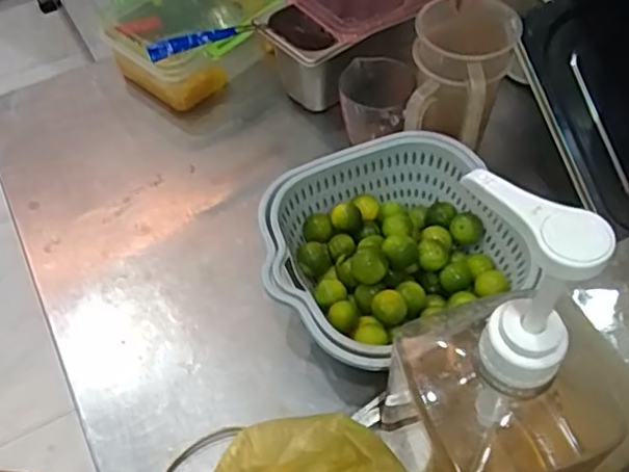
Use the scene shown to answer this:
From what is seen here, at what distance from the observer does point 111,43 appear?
0.725m

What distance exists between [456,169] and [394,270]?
124 millimetres

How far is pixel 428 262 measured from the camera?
53.5 centimetres

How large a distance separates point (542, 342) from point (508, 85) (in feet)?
1.483

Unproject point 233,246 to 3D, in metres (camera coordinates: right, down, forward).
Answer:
(-0.081, 0.011, 0.631)

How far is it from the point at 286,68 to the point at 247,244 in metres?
0.236

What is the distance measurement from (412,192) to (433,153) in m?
0.046

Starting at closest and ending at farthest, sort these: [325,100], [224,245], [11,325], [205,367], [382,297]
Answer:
1. [382,297]
2. [205,367]
3. [224,245]
4. [325,100]
5. [11,325]

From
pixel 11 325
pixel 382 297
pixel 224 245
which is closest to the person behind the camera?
pixel 382 297

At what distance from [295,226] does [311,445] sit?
0.226 meters

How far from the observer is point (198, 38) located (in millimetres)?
618

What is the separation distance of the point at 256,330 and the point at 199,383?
6.6 cm

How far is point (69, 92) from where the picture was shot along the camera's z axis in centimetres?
79.2

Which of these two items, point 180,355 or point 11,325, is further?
point 11,325

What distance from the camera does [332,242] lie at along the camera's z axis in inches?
22.10

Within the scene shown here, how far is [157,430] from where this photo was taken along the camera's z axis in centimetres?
52.2

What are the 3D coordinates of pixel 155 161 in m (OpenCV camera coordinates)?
(-0.175, -0.082, 0.700)

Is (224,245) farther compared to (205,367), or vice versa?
(224,245)

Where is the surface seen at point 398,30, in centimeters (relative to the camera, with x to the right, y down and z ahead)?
(8.9, -21.8, 67.5)

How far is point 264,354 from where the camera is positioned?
547 millimetres

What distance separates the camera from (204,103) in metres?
0.736

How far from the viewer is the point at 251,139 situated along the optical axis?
69.8 cm
